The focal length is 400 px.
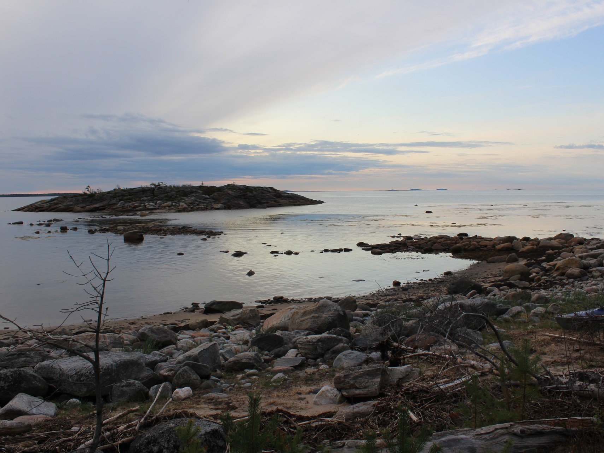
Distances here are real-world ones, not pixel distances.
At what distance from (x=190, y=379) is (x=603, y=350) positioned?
194 inches

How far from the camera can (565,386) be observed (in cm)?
324

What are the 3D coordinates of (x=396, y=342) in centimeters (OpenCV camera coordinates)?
(140, 172, 593)

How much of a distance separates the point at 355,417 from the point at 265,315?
24.7 feet

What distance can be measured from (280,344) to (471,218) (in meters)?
47.9

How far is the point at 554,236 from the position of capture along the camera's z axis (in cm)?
2331

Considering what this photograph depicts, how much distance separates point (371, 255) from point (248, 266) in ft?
23.7

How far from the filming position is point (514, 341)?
5.60 metres

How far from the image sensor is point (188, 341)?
24.4 feet

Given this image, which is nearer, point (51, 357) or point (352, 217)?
point (51, 357)

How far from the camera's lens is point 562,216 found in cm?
4740

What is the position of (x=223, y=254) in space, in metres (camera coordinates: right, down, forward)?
(-4.51, 1.65, 23.37)

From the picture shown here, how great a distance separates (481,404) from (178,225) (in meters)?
41.2

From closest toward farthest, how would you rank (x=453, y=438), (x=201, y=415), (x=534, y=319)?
(x=453, y=438)
(x=201, y=415)
(x=534, y=319)

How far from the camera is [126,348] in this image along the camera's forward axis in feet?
21.8

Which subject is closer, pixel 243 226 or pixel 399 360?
pixel 399 360

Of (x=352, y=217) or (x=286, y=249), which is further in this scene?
(x=352, y=217)

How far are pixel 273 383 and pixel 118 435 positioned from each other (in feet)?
7.44

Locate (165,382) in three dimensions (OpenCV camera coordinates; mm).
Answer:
(-1665, 1898, 4937)

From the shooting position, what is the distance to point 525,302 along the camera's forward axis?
374 inches

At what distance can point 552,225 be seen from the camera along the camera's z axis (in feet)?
118

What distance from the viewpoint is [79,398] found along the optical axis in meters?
4.80

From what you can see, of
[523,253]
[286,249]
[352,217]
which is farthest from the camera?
[352,217]
